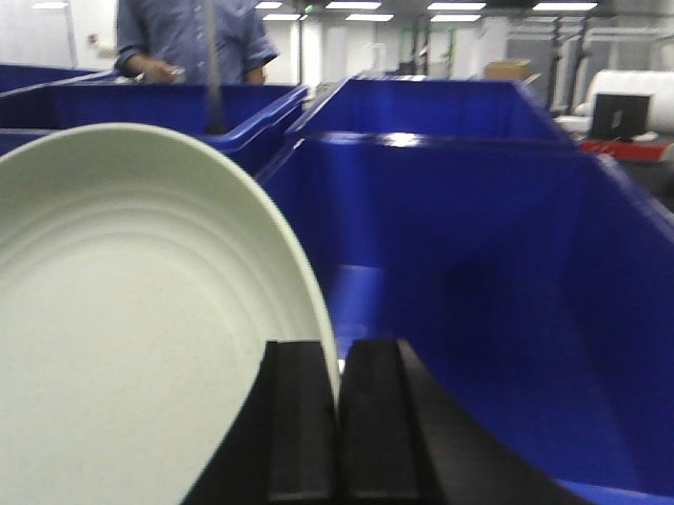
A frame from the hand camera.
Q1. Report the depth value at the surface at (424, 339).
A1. 0.561 meters

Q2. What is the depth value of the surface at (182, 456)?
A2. 0.172 meters

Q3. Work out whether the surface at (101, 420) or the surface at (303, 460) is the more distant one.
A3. the surface at (101, 420)

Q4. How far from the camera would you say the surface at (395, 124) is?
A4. 1.055 meters

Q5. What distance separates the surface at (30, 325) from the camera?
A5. 0.196 meters

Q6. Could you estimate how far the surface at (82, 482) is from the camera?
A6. 0.182 meters

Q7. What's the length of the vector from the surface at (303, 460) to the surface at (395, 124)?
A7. 1.018 meters

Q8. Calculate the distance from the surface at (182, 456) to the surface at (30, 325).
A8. 0.079 meters

